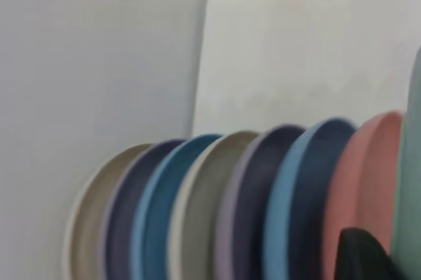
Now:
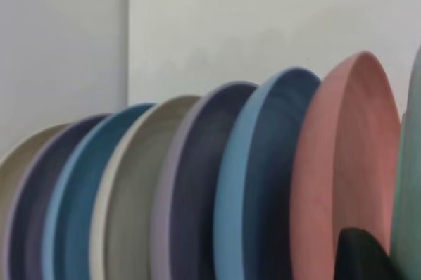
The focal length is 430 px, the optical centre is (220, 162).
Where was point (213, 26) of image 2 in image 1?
[272, 74]
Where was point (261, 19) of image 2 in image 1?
[314, 72]
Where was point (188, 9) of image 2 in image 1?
[252, 58]
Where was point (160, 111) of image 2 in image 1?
[226, 141]
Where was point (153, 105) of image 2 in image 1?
[221, 136]
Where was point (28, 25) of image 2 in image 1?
[123, 63]
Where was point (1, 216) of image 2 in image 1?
[94, 211]
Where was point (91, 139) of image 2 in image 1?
[172, 159]
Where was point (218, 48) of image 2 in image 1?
[274, 93]
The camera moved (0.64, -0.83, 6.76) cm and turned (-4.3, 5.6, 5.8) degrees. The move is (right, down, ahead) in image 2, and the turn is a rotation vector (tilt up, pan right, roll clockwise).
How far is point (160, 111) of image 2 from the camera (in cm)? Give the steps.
Match in image 1: (226, 141)
Lens distortion: small
Corrected for the turn = (226, 141) rotated by (4.3, -5.6, -5.8) degrees = (180, 110)
Parallax in x = 180 - 160 = 20 px
Pixels from centre = 180 - 220 = -40 px
Depth = (focal length * move right - pixels from centre * move ahead) / parallax = (430 * 0.64 - (-40) * 6.76) / 20 = (275.2 - (-270.4)) / 20 = 545.6 / 20 = 27.3 cm
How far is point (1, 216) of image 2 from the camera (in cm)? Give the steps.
Match in image 1: (94, 211)
Lens distortion: small
Corrected for the turn = (94, 211) rotated by (4.3, -5.6, -5.8) degrees = (52, 195)
Parallax in x = 52 - 1 = 51 px
Pixels from centre = 52 - 220 = -168 px
Depth = (focal length * move right - pixels from centre * move ahead) / parallax = (430 * 0.64 - (-168) * 6.76) / 51 = (275.2 - (-1135.68)) / 51 = 1410.88 / 51 = 27.7 cm
